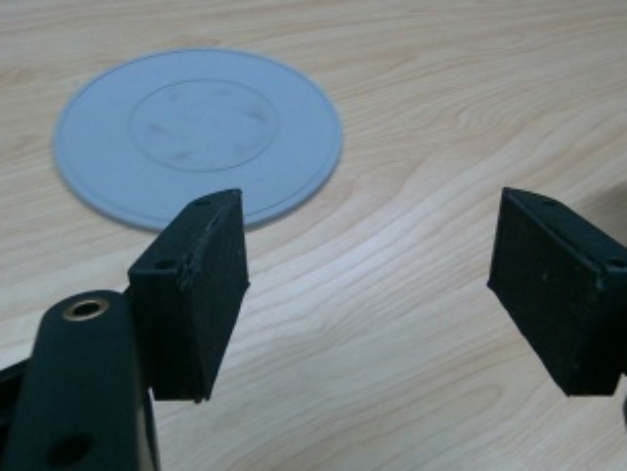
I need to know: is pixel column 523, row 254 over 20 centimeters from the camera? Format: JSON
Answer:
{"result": false}
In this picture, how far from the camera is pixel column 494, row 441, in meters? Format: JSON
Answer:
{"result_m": 0.170}
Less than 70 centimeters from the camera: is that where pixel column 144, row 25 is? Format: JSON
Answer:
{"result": true}
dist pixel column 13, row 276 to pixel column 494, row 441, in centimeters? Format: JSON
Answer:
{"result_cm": 21.3}
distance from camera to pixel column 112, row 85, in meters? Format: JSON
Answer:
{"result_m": 0.281}
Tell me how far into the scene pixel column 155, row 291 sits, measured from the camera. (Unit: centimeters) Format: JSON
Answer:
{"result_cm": 7.6}
